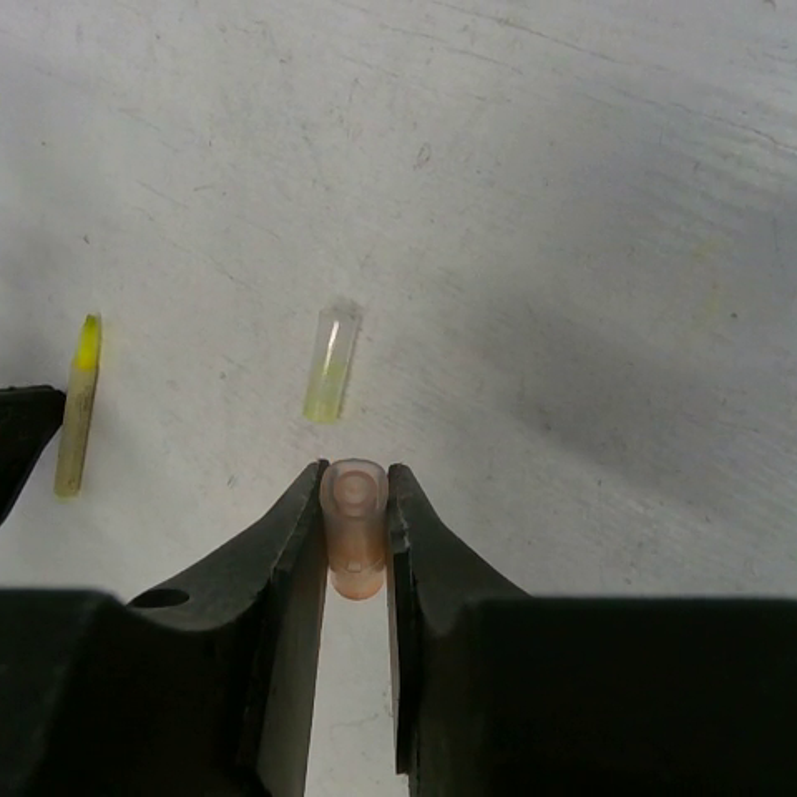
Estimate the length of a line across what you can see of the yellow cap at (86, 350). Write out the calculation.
Physical size: about 2.5 cm
Edges: (85, 369), (90, 316)
Size in pixels = sqrt((90 - 85)^2 + (369 - 316)^2) = 53 px
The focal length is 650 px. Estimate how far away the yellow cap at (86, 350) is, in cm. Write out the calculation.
Depth = focal length * physical size / size in pixels = 650 * 2.5 / 53 = 30.7 cm
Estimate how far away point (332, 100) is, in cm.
20.7
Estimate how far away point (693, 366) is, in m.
0.17
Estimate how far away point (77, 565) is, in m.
0.35
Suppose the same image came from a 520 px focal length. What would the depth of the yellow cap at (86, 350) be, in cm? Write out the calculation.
Depth = focal length * physical size / size in pixels = 520 * 2.5 / 53 = 24.5 cm
